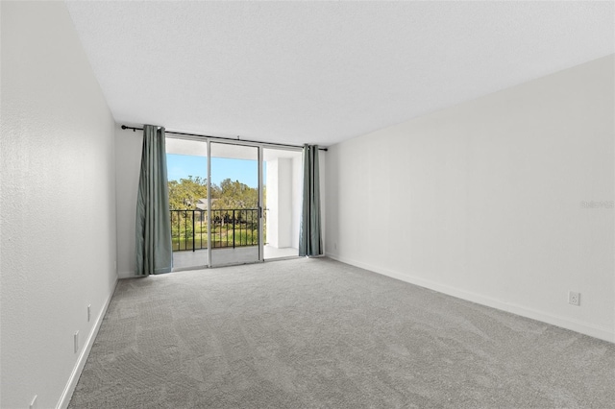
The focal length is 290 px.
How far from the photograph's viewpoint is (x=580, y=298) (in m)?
2.56

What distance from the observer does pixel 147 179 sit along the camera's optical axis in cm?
443

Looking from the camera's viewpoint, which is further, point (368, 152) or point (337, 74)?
point (368, 152)

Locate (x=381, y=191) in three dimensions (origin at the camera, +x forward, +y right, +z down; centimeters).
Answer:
(471, 119, -21)

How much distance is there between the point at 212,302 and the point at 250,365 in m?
1.44

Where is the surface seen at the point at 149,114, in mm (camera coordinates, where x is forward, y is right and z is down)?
(3889, -2088, -1187)

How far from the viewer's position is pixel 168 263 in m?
4.57

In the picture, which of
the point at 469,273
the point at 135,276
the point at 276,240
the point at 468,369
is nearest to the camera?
the point at 468,369

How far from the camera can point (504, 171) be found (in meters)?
3.12

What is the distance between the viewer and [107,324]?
8.84 ft

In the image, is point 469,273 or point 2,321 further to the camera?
point 469,273

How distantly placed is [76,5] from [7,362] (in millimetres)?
1952

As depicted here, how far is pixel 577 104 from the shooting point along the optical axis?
8.52ft

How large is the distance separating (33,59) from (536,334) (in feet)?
12.6

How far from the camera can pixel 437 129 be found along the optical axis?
12.5 feet

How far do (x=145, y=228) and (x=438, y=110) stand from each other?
4.45m

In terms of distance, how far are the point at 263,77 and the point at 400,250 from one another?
3.06 metres

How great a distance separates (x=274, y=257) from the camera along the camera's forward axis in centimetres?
591

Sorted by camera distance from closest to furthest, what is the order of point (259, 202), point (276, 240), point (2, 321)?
point (2, 321), point (259, 202), point (276, 240)

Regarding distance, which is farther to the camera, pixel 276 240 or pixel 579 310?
pixel 276 240

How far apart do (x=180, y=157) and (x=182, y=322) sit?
4.18 m

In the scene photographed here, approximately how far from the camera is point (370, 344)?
2354mm

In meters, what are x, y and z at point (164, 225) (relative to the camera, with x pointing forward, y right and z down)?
(4.56, -2.21, 0.32)
